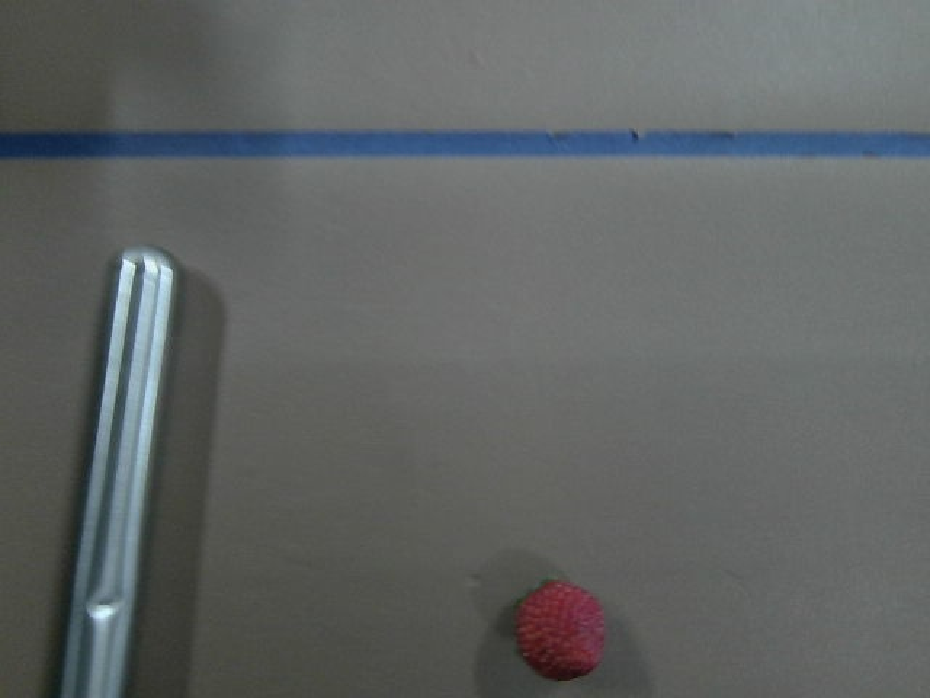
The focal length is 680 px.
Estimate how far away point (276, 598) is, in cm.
23.8
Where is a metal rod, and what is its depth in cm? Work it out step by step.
Pixel: (98, 640)
Edges: (91, 470), (149, 478)
Apparent size = √((149 - 91)² + (478 - 470)²) = 59 px
Real size ≈ 2.0 cm
Depth = focal length × real size / apparent size = 680 × 2.0 / 59 = 23.1 cm
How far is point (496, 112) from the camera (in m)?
0.250
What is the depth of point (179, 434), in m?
0.240
